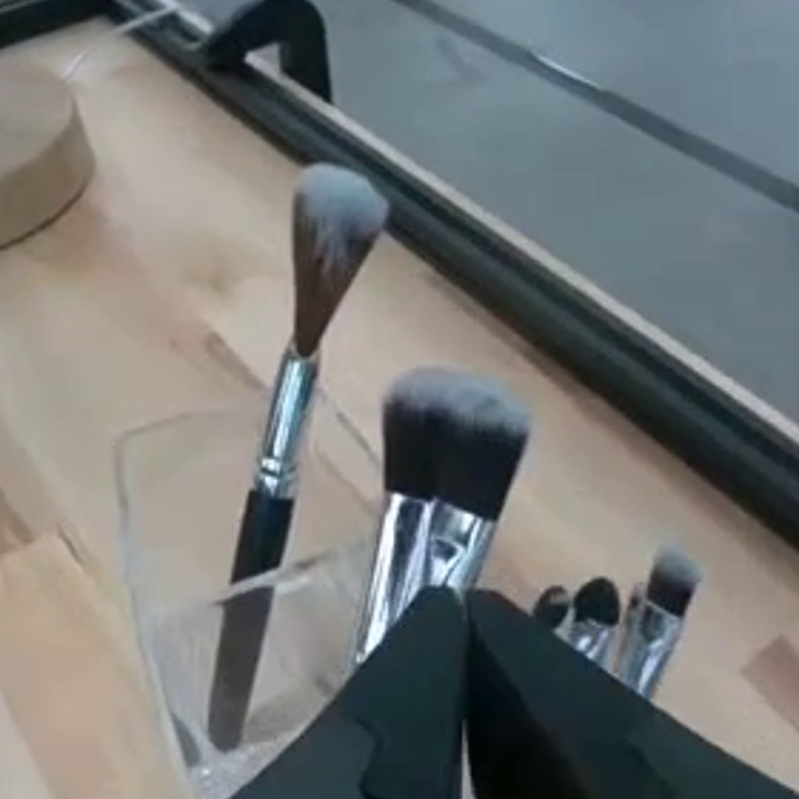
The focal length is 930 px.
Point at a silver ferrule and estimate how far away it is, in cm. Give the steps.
Pixel: (295, 386)
Edges: (273, 493), (300, 356)
Apparent size = sqrt((300 - 273)^2 + (493 - 356)^2) = 140 px
Real size: about 3.6 cm
Distance = focal length * real size / apparent size = 930 * 3.6 / 140 = 23.9 cm
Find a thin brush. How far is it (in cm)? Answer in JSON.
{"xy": [415, 400], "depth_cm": 19.2}
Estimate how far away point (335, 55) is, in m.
2.399
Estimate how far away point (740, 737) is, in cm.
25.6
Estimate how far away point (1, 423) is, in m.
0.351
